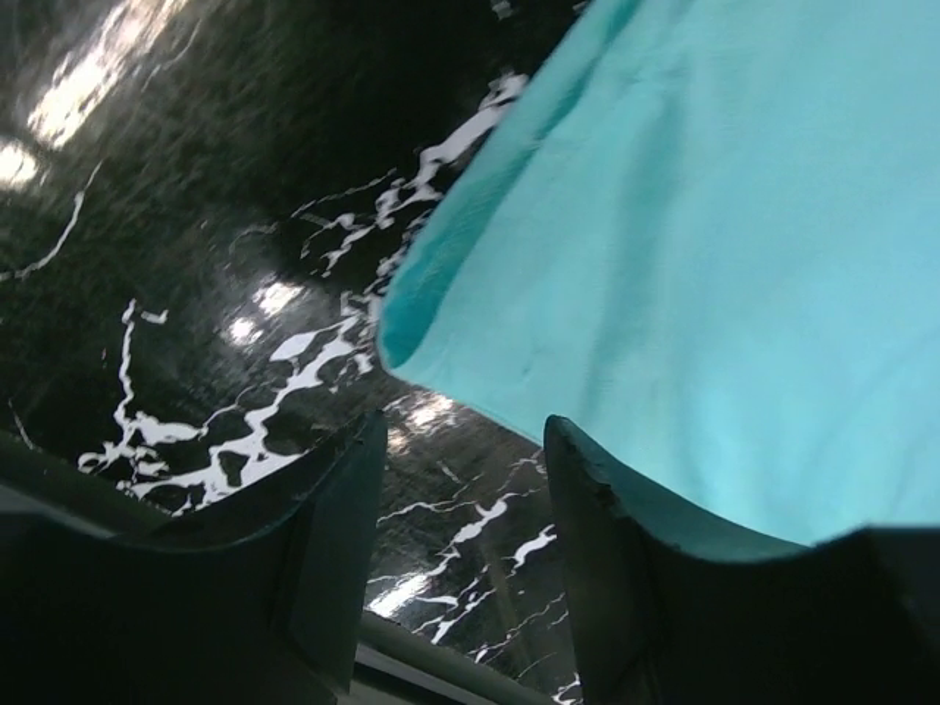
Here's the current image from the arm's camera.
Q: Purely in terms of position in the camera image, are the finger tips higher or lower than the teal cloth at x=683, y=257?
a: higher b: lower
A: b
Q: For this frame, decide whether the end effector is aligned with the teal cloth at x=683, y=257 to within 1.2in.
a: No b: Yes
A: a
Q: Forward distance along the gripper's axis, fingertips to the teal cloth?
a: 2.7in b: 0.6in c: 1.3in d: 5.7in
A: a
